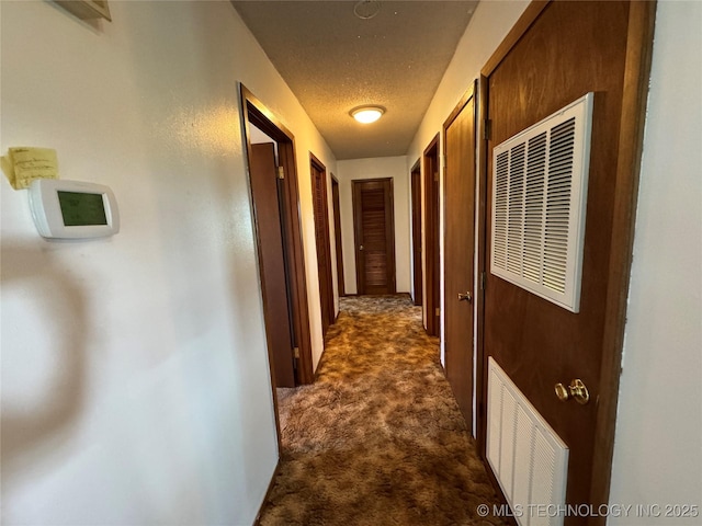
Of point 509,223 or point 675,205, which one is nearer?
point 675,205

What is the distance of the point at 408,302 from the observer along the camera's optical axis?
4.59 meters

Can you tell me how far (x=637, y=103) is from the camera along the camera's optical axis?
1.93 feet

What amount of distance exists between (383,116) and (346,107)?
18.4 inches

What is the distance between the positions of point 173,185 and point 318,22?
116 cm

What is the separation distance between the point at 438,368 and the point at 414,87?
7.77ft

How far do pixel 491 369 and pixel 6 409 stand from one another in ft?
5.02

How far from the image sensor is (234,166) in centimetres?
131

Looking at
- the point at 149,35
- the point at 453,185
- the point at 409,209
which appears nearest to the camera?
the point at 149,35

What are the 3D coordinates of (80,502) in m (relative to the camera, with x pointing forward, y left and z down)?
(0.59, 0.55, 0.49)

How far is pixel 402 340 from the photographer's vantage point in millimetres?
3254

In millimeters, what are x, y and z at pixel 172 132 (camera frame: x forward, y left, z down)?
(910, 563, -414)

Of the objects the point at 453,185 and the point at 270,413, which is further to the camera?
the point at 453,185

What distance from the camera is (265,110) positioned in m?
1.66

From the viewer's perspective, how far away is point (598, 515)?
753 millimetres

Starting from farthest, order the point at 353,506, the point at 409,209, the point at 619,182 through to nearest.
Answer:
the point at 409,209, the point at 353,506, the point at 619,182

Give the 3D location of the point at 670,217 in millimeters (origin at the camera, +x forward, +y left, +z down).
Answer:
(542, -602, -86)

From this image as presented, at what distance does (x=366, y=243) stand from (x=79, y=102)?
4480mm

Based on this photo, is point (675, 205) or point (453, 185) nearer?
point (675, 205)

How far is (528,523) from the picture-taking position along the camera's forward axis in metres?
1.08

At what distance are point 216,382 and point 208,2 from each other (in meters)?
1.46

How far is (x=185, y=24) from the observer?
992 mm

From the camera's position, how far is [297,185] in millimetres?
2312
